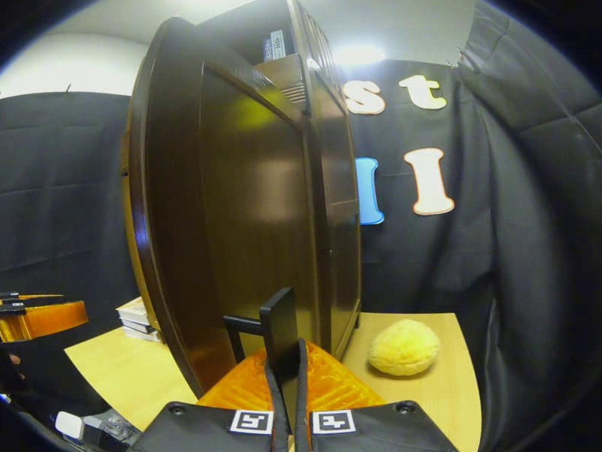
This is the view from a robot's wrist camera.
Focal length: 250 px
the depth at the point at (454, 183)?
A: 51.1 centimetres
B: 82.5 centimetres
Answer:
B
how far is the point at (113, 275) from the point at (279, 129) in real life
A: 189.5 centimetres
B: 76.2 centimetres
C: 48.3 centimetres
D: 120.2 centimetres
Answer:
D
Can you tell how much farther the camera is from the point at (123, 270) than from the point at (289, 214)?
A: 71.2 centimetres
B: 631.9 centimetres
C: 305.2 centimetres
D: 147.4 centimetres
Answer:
A
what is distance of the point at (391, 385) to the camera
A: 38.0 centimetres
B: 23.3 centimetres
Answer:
A
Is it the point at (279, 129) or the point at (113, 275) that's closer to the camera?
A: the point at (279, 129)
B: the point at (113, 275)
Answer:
A
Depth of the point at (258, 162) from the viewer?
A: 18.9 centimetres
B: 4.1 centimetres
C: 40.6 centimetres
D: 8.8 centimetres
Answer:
A
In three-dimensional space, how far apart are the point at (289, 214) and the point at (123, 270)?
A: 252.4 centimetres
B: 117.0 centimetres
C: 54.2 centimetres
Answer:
B
